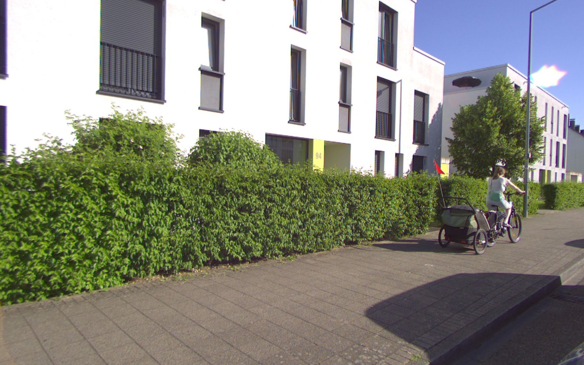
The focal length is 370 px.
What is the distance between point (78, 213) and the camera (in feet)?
13.2

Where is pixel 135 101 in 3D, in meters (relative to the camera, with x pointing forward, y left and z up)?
(8.00, 3.48, 1.75)

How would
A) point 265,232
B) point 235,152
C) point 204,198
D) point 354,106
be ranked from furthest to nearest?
point 354,106
point 235,152
point 265,232
point 204,198

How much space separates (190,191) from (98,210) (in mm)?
1231

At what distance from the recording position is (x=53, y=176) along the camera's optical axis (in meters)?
3.79

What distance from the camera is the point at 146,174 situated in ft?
14.9

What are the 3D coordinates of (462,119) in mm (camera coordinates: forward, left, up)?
(18917, -8539, 3039)

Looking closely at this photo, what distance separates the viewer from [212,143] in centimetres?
665

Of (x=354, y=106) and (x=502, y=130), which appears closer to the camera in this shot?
(x=354, y=106)

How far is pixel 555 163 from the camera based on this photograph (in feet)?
113

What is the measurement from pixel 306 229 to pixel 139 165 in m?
3.04

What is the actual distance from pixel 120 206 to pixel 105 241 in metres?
0.43

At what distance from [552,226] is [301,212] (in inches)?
393

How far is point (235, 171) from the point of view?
551 cm

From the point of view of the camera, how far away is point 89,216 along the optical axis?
4.15 metres

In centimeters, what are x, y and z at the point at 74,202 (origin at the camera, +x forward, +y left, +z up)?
(403, 246, -22)

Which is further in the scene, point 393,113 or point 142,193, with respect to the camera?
point 393,113

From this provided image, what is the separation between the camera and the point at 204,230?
5241mm

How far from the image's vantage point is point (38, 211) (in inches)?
149

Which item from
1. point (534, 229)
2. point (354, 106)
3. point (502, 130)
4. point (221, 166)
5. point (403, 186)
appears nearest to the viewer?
point (221, 166)

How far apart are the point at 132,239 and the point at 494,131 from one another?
16.3 m

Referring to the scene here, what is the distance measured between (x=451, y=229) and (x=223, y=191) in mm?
4881

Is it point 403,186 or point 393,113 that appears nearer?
point 403,186
